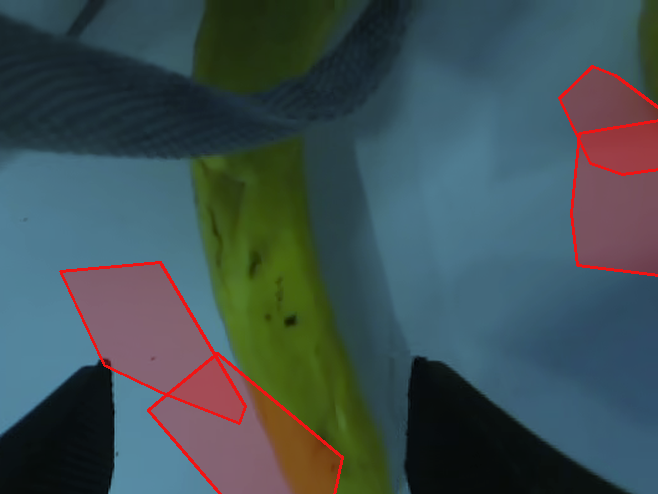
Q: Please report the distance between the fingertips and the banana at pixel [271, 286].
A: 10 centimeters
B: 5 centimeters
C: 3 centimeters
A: B
